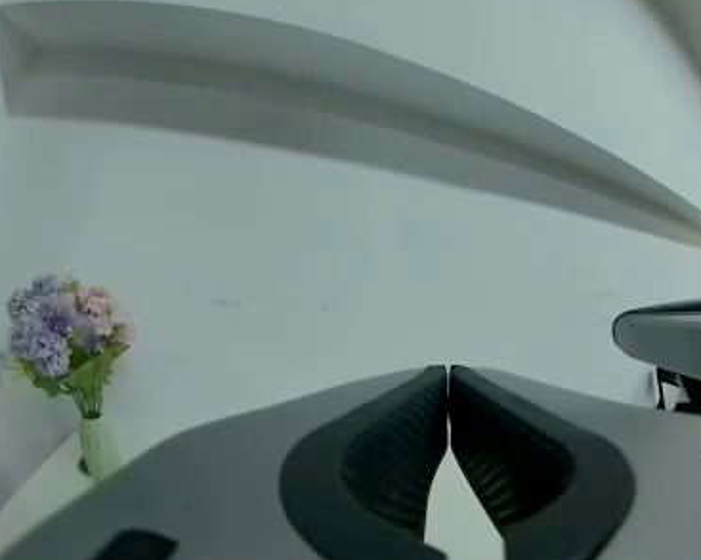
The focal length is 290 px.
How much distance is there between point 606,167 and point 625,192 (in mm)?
323

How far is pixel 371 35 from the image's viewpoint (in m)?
0.384

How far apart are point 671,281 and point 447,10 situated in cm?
161.0

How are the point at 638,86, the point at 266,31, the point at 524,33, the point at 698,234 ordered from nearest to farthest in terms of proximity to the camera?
the point at 266,31
the point at 524,33
the point at 638,86
the point at 698,234

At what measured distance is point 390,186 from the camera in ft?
1.911

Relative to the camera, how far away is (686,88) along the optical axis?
0.682 meters

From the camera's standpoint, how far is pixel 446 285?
24.57 inches

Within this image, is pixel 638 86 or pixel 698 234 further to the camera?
pixel 698 234

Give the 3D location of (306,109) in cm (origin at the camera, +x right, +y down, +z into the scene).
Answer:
(-10.6, -33.5, 53.7)

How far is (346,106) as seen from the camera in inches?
21.61

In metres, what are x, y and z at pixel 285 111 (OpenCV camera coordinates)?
(-0.146, -0.324, 0.530)

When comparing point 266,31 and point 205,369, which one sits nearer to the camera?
point 266,31

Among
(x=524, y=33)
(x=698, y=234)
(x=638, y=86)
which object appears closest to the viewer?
(x=524, y=33)

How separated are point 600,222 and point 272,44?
1.080 metres

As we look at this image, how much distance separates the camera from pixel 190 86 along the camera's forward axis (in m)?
0.492

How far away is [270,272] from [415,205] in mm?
322

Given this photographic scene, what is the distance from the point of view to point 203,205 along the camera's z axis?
523 mm

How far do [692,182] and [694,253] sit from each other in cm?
64.7

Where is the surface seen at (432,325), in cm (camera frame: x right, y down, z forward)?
(17.5, 10.5, 62.3)

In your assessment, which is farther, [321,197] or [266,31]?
[321,197]

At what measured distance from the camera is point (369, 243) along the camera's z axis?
584 mm

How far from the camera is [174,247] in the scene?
0.521 metres

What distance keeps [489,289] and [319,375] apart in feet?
1.406
